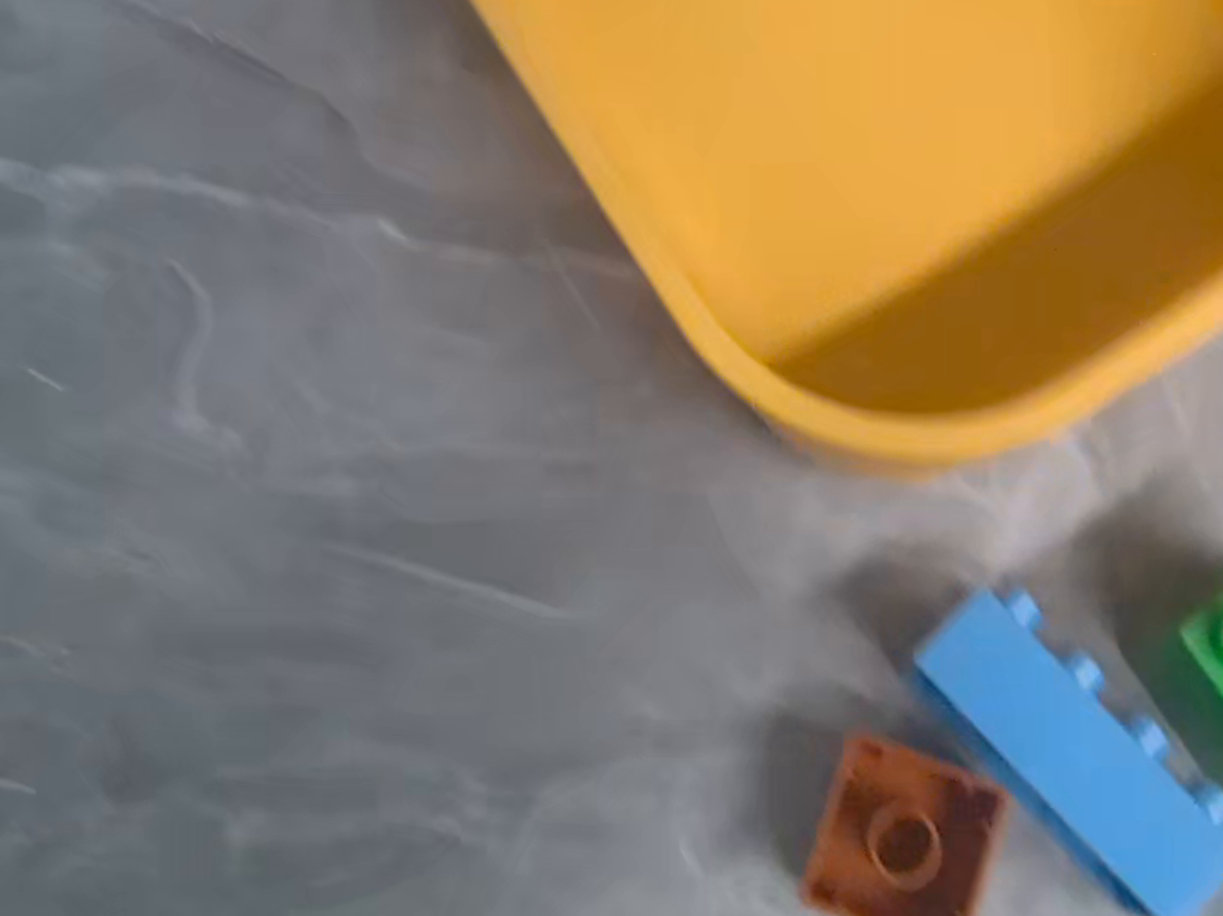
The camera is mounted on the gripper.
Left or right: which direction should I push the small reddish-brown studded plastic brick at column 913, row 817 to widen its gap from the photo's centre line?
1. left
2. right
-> 2
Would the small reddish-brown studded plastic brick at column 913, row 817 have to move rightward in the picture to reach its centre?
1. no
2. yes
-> 1
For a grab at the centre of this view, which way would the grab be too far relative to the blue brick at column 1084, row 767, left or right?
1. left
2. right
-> 1
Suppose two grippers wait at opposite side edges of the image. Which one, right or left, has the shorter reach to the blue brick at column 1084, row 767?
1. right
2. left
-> 1
